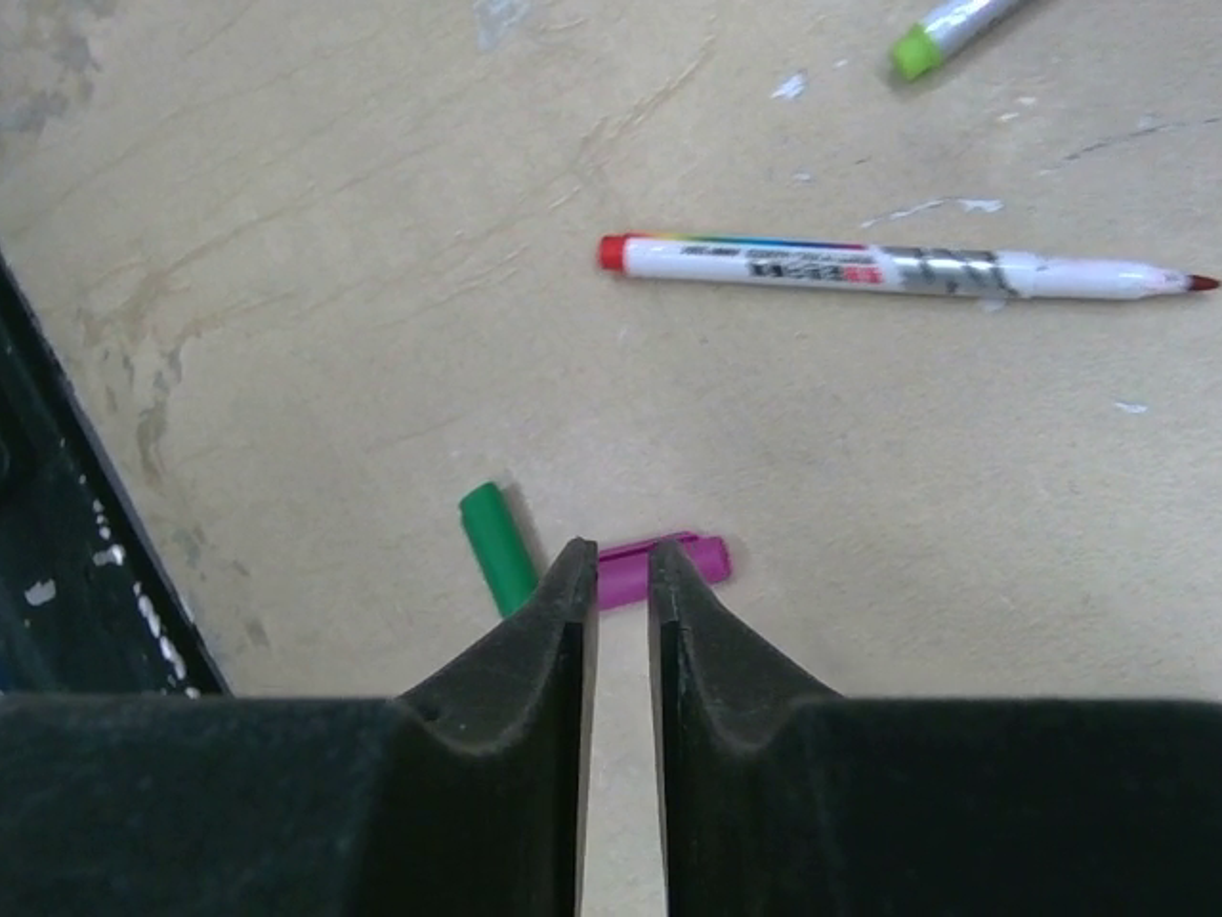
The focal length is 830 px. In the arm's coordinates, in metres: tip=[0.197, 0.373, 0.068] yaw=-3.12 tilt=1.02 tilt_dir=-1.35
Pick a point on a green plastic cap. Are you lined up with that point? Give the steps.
Green plastic cap: pixel (915, 52)
Where the gripper would land if lowered straight down: (693, 553)
Error right in the picture: about 0.055 m
Error up in the picture: about 0.113 m
Picture right, in the arm's axes = (cos(yaw), sin(yaw)) = (cos(-3.12), sin(-3.12)) = (-1.000, -0.022)
Picture up, in the arm's axes = (-sin(yaw), cos(yaw)) = (0.022, -1.000)
Move = error right * picture right + error up * picture up = 0.055 * (-1.000, -0.022) + 0.113 * (0.022, -1.000) = (-0.053, -0.114) m
Target = tip + move = (0.197, 0.373) + (-0.053, -0.114) = (0.144, 0.259) m
Distance to move = sqrt((-0.053)^2 + (-0.114)^2) = 0.126 m
Lined up (within 0.02 m)? 0.126 >= 0.02, so no
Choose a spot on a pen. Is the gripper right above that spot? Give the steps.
Pen: pixel (774, 262)
Where the gripper would land if lowered straight down: (693, 553)
Error right in the picture: about 0.022 m
Error up in the picture: about 0.067 m
Picture right, in the arm's axes = (cos(yaw), sin(yaw)) = (cos(-3.12), sin(-3.12)) = (-1.000, -0.022)
Picture up, in the arm's axes = (-sin(yaw), cos(yaw)) = (0.022, -1.000)
Move = error right * picture right + error up * picture up = 0.022 * (-1.000, -0.022) + 0.067 * (0.022, -1.000) = (-0.021, -0.067) m
Target = tip + move = (0.197, 0.373) + (-0.021, -0.067) = (0.176, 0.306) m
Distance to move = sqrt((-0.021)^2 + (-0.067)^2) = 0.070 m
Lined up (within 0.02 m)? 0.070 >= 0.02, so no
